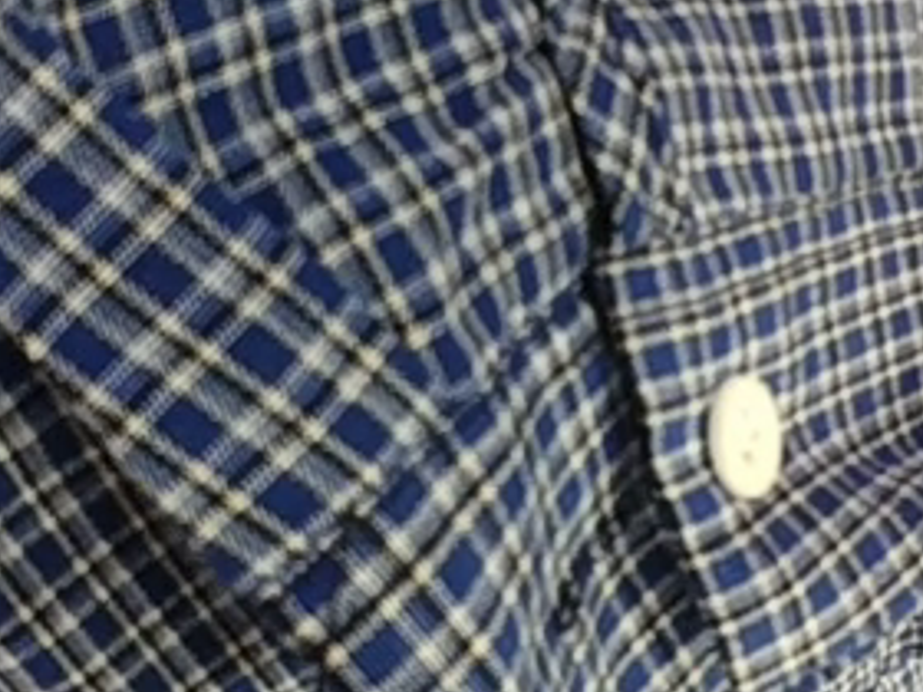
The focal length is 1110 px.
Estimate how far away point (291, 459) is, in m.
0.085
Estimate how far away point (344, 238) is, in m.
0.093
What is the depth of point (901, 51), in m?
0.138
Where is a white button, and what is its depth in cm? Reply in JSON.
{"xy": [740, 430], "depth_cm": 11.6}
